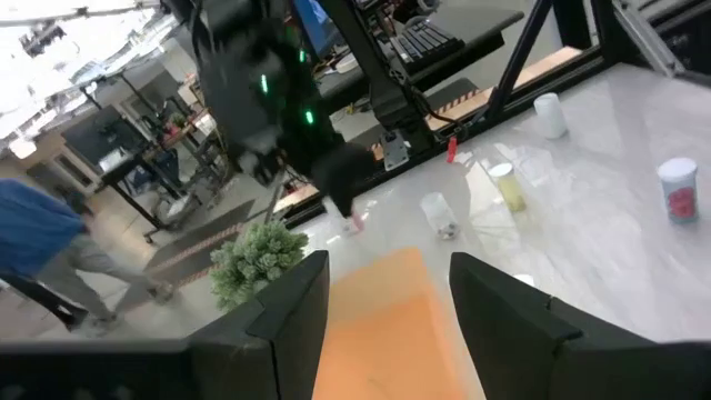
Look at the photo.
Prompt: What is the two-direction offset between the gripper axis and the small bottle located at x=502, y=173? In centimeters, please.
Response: 16.3 cm right and 5.9 cm down

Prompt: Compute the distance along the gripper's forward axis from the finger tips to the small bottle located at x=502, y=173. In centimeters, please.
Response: 32.6 cm

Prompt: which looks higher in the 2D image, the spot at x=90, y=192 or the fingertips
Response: the spot at x=90, y=192

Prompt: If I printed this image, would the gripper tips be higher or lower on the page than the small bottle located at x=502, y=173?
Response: lower

